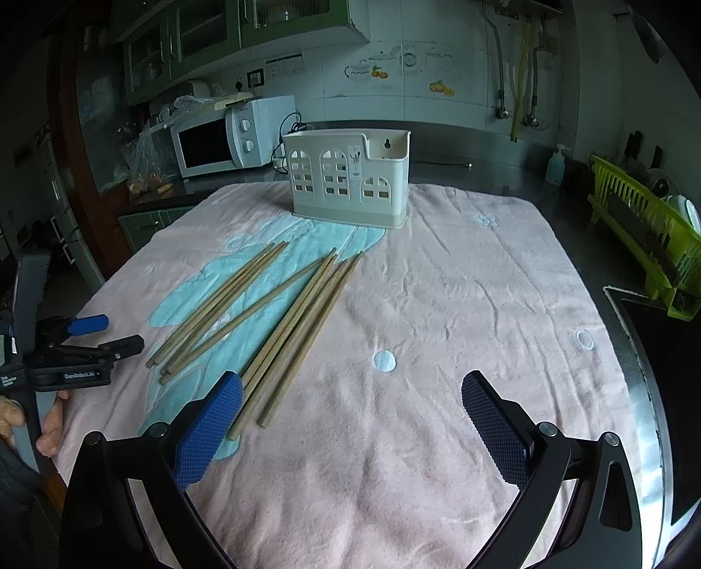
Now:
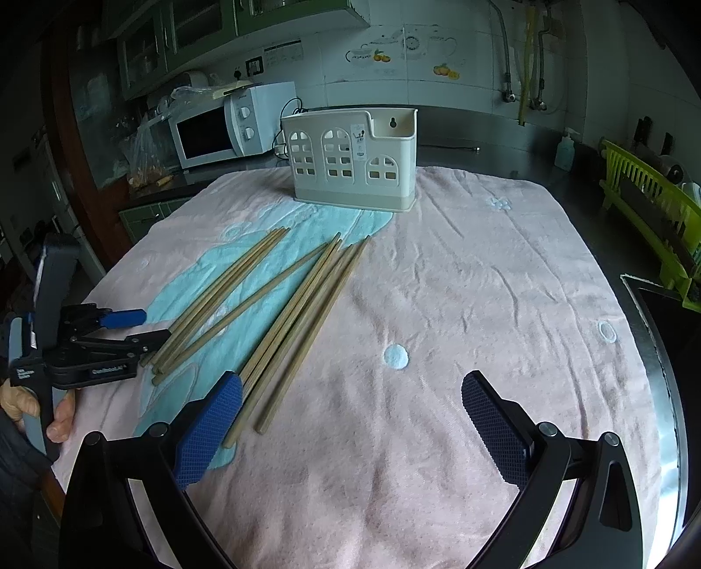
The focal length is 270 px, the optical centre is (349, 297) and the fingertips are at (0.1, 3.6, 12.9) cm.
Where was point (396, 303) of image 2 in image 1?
[385, 313]
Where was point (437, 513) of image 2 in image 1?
[421, 498]
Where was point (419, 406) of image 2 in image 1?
[405, 404]
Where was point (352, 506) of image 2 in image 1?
[345, 491]
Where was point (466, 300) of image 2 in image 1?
[450, 311]
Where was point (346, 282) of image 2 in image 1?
[341, 293]
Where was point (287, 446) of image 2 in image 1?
[288, 438]
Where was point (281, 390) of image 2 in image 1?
[282, 387]
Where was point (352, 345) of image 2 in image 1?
[346, 350]
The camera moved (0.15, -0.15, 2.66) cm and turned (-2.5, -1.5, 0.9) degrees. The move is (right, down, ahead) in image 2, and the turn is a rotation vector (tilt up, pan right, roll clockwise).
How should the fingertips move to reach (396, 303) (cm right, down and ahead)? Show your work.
Same point in image 1: (385, 313)
Lens distortion: small
Without the rotation = (385, 313) rotated by (2.5, 1.5, -0.9) degrees = (392, 301)
Disparity in x = 392 - 396 = -4 px, too small to triangulate
Estimated depth: about 23.7 cm
Right of the camera = (x - centre x) * depth / focal length = (396 - 349) * 23.7 / 270 = 4.1 cm
Down from the camera = (y - centre y) * depth / focal length = (303 - 297) * 23.7 / 270 = 0.5 cm
From the fingertips = (right, down, depth) - fingertips = (4.1, 0.5, 23.7) - (0.1, 3.6, 12.9) = (4.0, -3.1, 10.8) cm
Between the fingers? no
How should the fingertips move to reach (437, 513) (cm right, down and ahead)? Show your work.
Same point in image 1: (421, 498)
Lens distortion: too large to triangulate
Estimated depth: about 11.4 cm
Right of the camera: about 5.1 cm
Down from the camera: about 12.7 cm
From the fingertips = (right, down, depth) - fingertips = (5.1, 12.7, 11.4) - (0.1, 3.6, 12.9) = (5.0, 9.1, -1.5) cm
Between the fingers? no
